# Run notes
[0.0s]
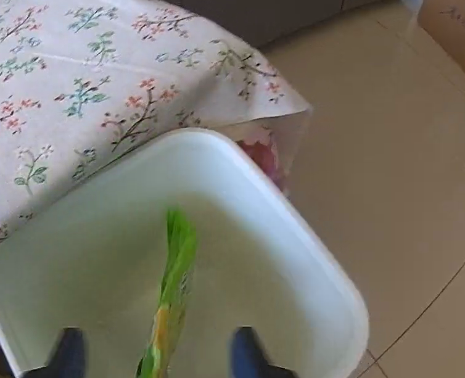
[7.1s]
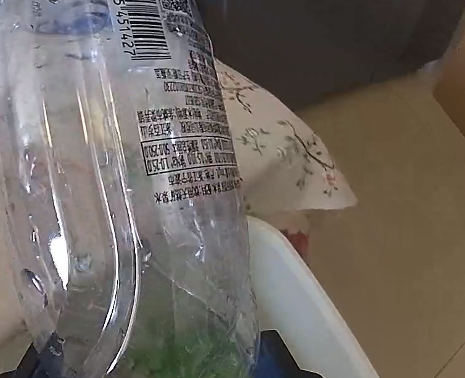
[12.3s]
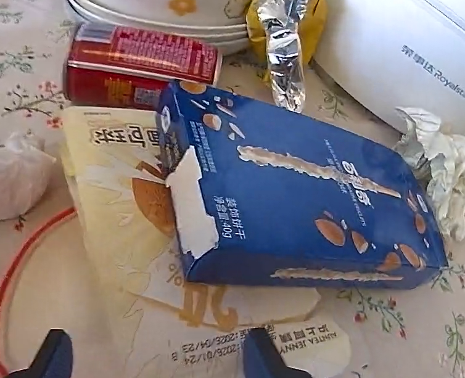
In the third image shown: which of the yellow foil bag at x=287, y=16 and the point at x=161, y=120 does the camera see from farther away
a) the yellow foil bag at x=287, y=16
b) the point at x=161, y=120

a)

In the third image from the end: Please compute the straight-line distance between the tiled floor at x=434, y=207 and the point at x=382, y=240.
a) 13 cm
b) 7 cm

a)

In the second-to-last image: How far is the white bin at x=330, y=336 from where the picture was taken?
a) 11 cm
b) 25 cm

b)

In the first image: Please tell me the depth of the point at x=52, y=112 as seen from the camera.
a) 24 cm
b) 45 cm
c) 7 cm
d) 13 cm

a)

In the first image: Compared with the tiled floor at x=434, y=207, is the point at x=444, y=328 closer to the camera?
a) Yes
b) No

a)

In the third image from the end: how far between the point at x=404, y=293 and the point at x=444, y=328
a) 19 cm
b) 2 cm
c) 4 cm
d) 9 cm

d)

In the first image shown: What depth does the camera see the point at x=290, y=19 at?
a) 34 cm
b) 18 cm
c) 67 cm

c)

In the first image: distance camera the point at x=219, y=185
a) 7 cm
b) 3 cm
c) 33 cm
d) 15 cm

c)

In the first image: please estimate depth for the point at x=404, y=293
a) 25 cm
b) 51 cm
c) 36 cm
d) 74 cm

b)

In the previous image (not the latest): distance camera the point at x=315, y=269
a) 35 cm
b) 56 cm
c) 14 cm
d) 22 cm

b)

